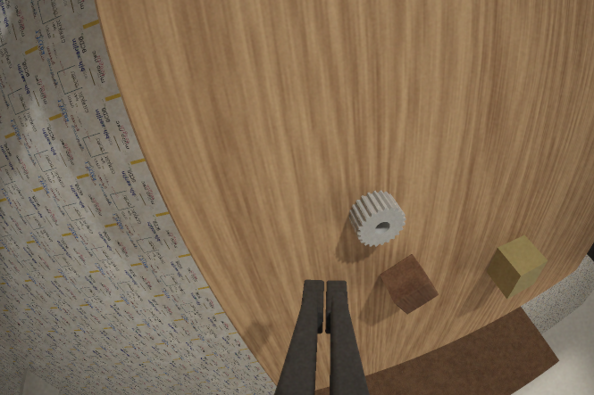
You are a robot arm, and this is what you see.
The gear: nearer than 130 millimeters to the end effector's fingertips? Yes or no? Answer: yes
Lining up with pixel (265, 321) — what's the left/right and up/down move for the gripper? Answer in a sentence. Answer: Go 52 millimeters to the left and 106 millimeters down.
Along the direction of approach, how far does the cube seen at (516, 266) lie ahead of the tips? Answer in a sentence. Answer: It's 123 millimeters.
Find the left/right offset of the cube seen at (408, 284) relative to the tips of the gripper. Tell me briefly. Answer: Estimate: 64 millimeters to the right.
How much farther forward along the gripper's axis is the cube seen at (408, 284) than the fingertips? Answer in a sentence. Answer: The cube seen at (408, 284) is 86 millimeters ahead.
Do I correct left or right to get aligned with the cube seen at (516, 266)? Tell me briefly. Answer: From what I can see, right.
